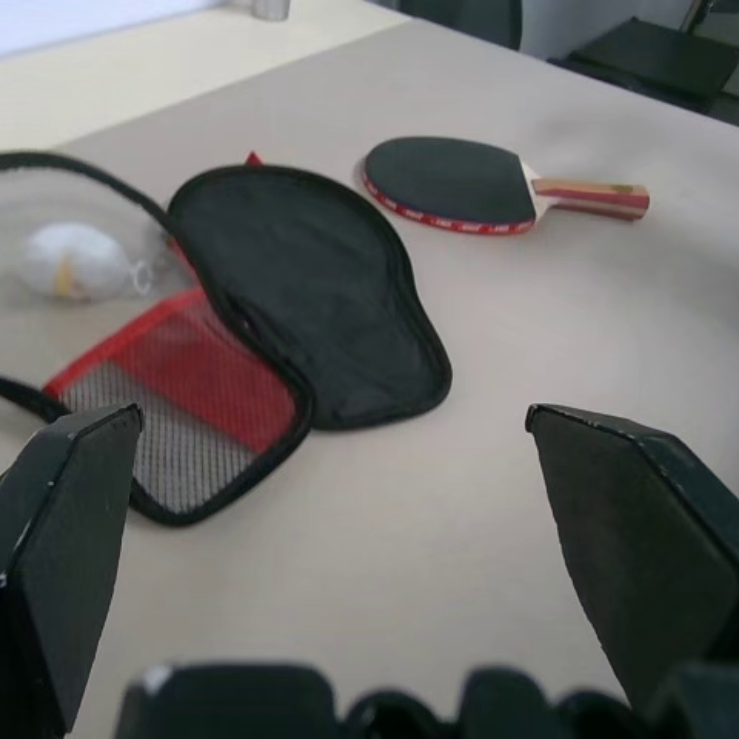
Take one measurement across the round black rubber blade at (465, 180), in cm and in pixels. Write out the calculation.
Actual size ≈ 13.6 cm
Opposite edges: (366, 167), (529, 190)
Apparent size = sqrt((529 - 366)^2 + (190 - 167)^2) = 165 px
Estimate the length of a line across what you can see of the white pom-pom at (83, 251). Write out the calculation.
Actual size ≈ 4.5 cm
Opposite edges: (83, 224), (83, 299)
Apparent size = 299 - 224 = 75 px
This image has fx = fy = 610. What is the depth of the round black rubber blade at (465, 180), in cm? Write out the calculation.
Depth = focal length * actual size / apparent size = 610 * 13.6 / 165 = 50.3 cm
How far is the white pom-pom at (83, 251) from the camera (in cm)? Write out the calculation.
Depth = focal length * actual size / apparent size = 610 * 4.5 / 75 = 36.6 cm
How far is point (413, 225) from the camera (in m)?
0.46
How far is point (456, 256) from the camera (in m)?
0.44
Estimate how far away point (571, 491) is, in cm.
8.9
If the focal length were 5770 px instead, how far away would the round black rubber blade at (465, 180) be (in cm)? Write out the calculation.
Depth = focal length * actual size / apparent size = 5770 * 13.6 / 165 = 475.6 cm
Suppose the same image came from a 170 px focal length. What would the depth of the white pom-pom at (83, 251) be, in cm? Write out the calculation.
Depth = focal length * actual size / apparent size = 170 * 4.5 / 75 = 10.2 cm
